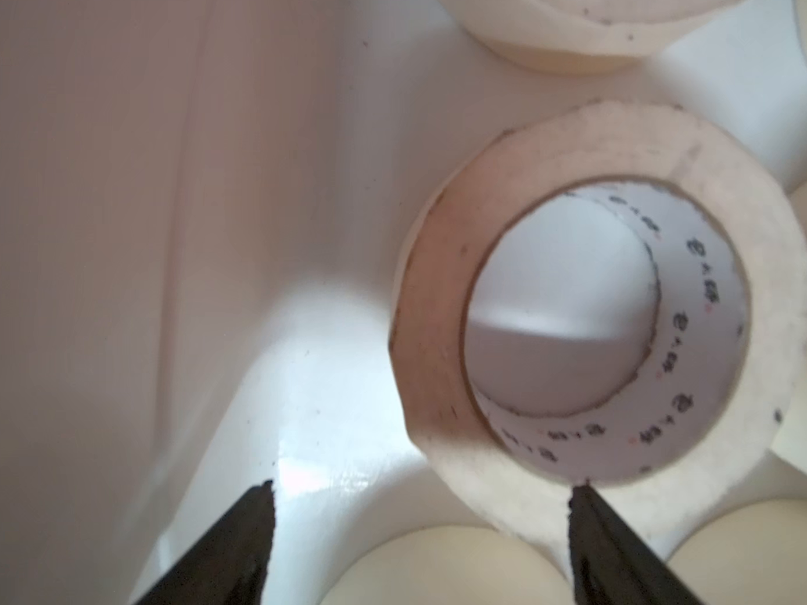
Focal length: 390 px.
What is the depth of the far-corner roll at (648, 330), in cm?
10.7
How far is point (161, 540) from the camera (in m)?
0.143
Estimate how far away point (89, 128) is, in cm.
11.8
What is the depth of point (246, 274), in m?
0.128
